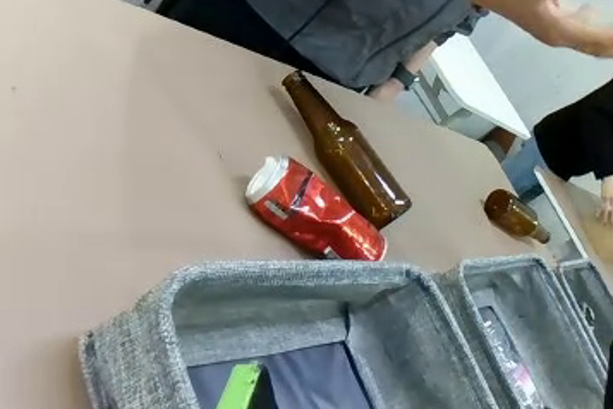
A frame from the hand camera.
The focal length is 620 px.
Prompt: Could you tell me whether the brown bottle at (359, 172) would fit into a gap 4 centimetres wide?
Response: No.

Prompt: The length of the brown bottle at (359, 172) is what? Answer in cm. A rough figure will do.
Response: 20 centimetres.

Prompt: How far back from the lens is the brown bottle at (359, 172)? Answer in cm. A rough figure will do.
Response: 62 centimetres.

